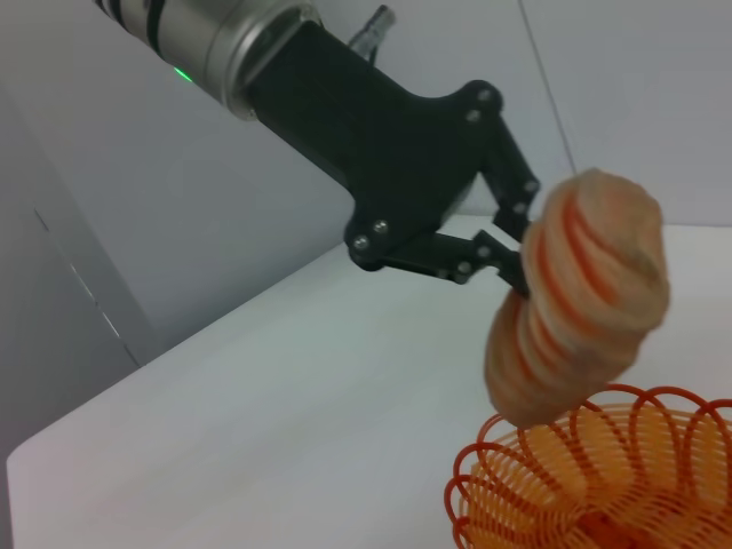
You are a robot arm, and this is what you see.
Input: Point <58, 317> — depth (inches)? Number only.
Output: 42.4
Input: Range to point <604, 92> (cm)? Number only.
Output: 60.6
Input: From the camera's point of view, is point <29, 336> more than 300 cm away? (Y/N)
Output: N.
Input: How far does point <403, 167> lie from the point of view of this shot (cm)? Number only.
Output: 26.3
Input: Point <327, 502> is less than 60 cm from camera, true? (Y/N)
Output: Y.
